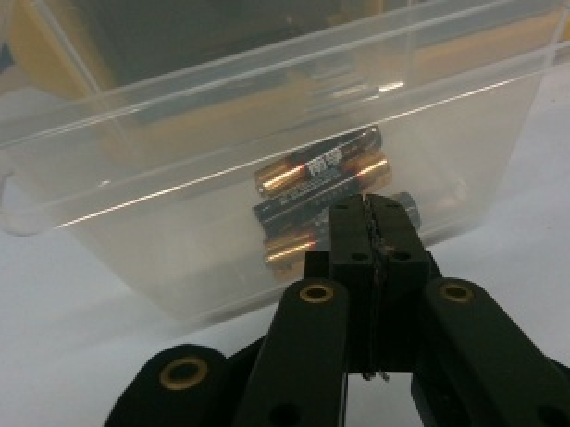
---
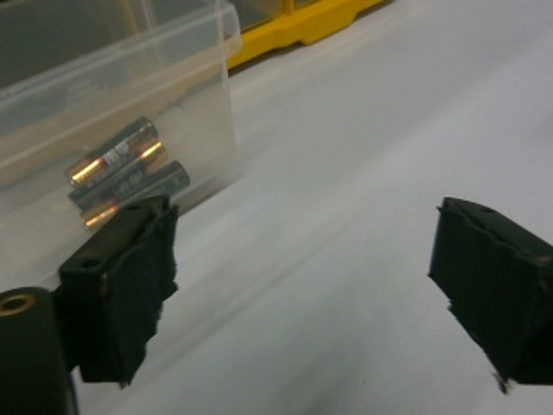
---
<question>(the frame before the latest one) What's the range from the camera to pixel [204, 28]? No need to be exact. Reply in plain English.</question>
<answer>About 0.17 meters from the camera.</answer>
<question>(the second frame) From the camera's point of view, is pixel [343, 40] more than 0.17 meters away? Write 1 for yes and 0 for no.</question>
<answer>1</answer>
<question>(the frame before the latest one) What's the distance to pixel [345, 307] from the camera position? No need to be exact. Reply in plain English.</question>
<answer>Looks like 0.07 meters.</answer>
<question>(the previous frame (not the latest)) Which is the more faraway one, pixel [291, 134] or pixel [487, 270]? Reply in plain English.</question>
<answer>My answer is pixel [487, 270].</answer>
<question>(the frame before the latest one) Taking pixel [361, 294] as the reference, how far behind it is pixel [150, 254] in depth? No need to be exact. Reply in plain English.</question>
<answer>I'd say 0.03 meters.</answer>
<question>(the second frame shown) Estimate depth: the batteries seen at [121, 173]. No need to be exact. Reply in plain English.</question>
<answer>Depth: 0.15 meters.</answer>
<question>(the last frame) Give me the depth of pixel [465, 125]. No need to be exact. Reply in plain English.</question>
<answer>0.24 meters.</answer>
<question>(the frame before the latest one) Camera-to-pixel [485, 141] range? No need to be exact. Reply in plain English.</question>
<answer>That's 0.11 meters.</answer>
